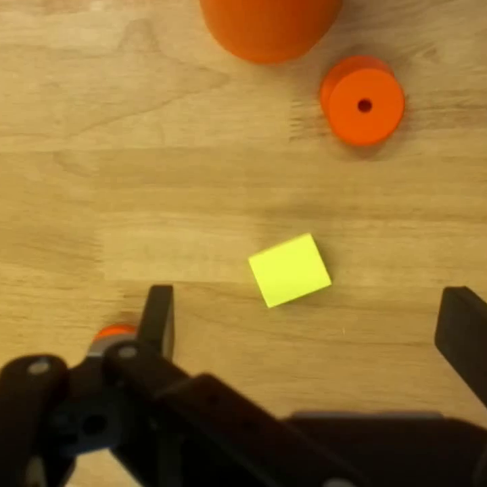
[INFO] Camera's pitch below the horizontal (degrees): 81
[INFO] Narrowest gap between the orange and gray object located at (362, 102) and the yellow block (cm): 5
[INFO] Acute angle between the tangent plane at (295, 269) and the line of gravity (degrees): 89
